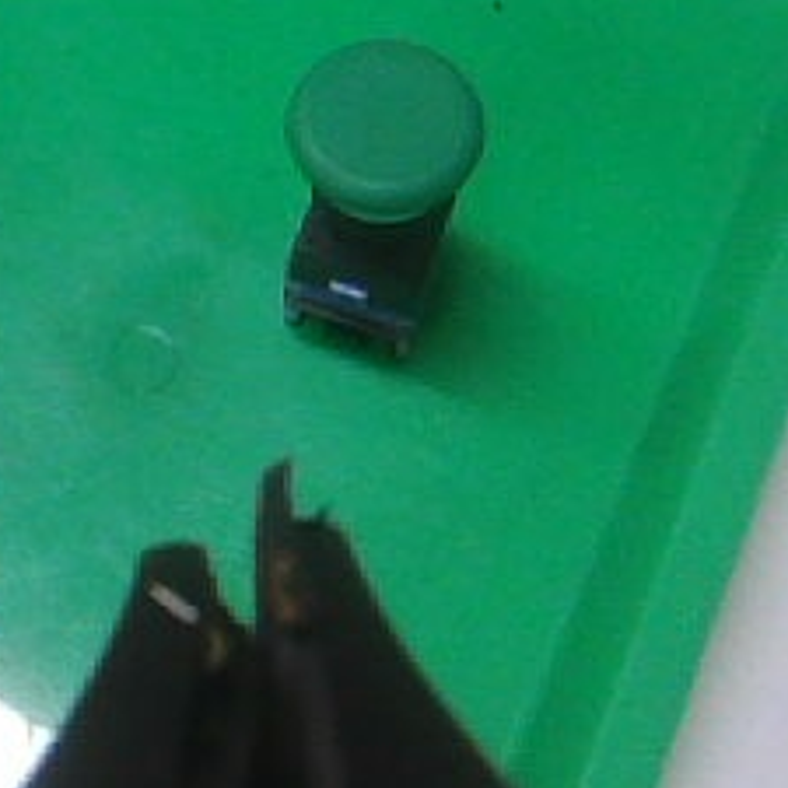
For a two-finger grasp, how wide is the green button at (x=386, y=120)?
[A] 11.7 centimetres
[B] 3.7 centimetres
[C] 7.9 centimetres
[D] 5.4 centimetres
[B]
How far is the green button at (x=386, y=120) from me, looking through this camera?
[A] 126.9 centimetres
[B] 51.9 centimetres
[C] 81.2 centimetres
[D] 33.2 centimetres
[D]
